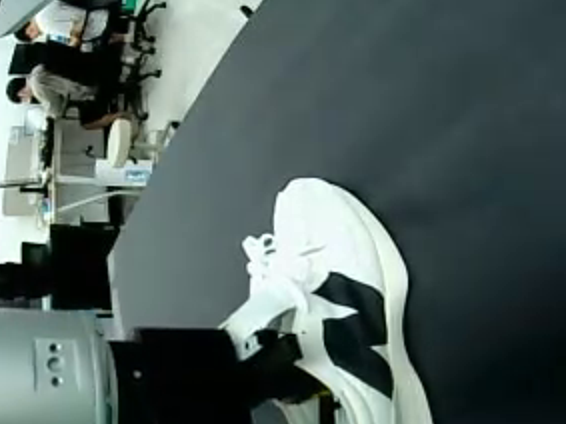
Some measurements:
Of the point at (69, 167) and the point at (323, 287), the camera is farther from the point at (69, 167).
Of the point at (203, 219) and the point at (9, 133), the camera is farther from the point at (9, 133).
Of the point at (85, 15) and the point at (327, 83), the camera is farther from the point at (85, 15).
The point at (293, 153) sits 48.5 cm from the camera.
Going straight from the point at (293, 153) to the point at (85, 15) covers 346.0 cm.
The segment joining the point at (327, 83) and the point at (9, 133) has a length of 395.2 cm.
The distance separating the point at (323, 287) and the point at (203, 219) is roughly 36.9 cm.
